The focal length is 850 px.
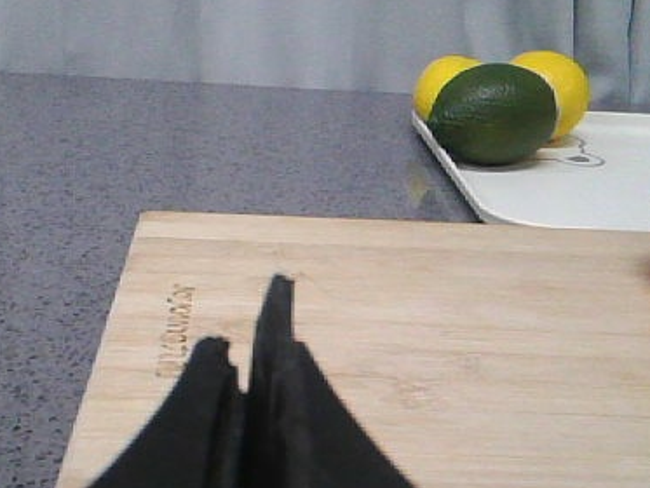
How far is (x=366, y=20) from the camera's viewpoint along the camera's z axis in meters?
0.77

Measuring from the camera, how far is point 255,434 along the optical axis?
0.376 feet

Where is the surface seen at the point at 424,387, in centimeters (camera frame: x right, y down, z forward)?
(3.2, 4.7, 28.7)

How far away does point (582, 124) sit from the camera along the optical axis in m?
0.70

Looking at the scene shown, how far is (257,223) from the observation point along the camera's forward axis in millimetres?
411

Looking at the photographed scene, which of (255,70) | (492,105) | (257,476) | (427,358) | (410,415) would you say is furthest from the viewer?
(255,70)

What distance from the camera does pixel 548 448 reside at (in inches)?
10.34

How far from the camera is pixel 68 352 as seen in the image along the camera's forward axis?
12.50 inches

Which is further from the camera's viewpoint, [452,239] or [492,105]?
[492,105]

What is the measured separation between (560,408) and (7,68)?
627mm

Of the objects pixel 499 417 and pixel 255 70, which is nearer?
pixel 499 417

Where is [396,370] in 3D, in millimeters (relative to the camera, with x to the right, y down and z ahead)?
(24, 43, 296)

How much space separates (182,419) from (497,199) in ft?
1.44

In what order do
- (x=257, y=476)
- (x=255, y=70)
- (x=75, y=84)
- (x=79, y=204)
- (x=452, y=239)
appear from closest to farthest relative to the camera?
(x=257, y=476) → (x=452, y=239) → (x=79, y=204) → (x=75, y=84) → (x=255, y=70)

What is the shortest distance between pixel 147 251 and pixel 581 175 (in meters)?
0.33

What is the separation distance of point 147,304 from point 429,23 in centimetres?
52.6

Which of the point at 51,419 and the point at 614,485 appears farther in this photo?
the point at 51,419

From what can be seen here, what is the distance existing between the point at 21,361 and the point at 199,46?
0.50 metres

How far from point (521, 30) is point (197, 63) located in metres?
0.29

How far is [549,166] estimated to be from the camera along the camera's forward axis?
0.59 meters

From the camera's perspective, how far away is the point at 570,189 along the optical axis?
1.786 feet

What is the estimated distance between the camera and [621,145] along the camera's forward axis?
2.150ft

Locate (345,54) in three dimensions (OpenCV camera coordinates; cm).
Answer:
(1.9, -17.3, 77.8)
